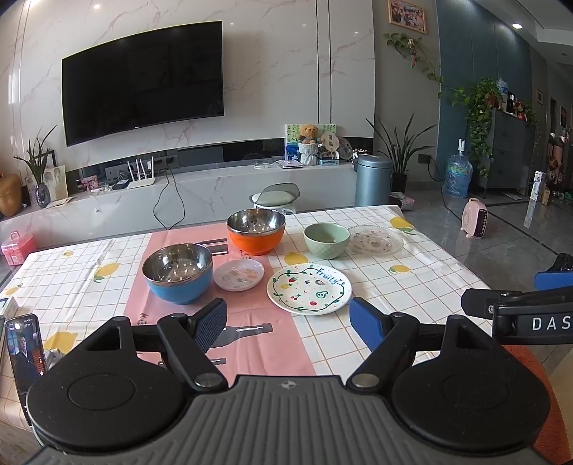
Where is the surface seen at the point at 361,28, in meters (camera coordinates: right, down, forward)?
(0.573, -1.599, 1.486)

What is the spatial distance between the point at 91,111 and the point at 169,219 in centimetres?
97.4

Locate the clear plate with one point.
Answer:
(375, 240)

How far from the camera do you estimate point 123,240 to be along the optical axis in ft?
2.07

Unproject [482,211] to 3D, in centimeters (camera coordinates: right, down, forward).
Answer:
(118.9, -16.9, 127.9)

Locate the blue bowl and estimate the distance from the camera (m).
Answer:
[177,272], 0.433 m

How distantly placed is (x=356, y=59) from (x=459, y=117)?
3.945 ft

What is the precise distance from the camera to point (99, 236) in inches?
60.63

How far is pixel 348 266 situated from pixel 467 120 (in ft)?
8.26

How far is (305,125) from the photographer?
172.5 cm

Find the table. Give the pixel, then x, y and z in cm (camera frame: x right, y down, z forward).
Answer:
[423, 282], at (25.8, 8.2, 44.9)

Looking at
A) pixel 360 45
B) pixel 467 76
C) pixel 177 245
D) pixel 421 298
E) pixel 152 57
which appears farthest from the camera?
pixel 467 76

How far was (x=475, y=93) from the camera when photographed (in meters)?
1.76

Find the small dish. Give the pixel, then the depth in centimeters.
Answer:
[239,274], 49.0 centimeters

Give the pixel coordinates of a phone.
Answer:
(24, 348)

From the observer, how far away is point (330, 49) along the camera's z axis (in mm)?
1541

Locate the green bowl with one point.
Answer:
(326,240)

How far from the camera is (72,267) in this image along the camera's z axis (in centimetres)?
50.1

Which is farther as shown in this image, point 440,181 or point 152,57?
point 440,181

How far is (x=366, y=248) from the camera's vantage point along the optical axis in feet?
1.86

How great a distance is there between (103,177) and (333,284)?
1907mm

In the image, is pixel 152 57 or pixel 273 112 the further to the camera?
pixel 273 112

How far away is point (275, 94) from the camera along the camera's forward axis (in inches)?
64.42
